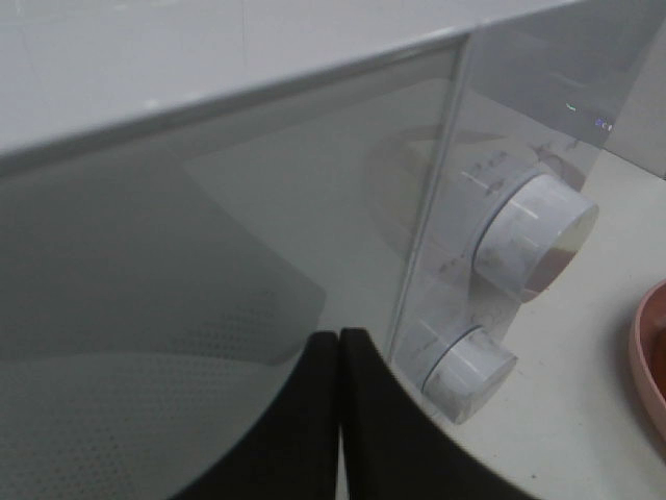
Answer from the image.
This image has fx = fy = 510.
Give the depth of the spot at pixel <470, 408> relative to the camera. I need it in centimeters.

Approx. 21.1 centimeters.

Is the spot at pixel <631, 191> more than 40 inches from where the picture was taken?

No.

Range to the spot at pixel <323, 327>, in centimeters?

Approx. 13.1 centimeters.

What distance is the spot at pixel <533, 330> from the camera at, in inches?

Approx. 15.4 inches.

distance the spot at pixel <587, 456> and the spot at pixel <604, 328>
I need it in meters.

Approx. 0.115 meters.

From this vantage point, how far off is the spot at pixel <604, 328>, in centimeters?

Approx. 40.0 centimeters.

